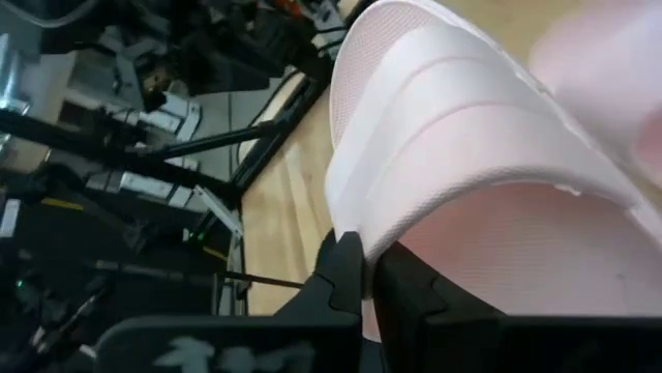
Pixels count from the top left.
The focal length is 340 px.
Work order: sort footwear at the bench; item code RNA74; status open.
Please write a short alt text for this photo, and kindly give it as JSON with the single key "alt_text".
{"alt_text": "A wrist-camera view of black gripper fingers at the edge of a pale pink slipper above a light wooden surface, with dark equipment in the blurry background."}
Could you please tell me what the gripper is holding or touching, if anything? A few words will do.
A pale pink slipper
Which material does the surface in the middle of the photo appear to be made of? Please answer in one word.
Wood
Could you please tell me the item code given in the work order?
RNA74
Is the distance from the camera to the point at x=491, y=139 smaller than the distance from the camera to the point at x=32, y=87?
yes
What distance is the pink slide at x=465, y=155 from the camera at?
around 8.7cm
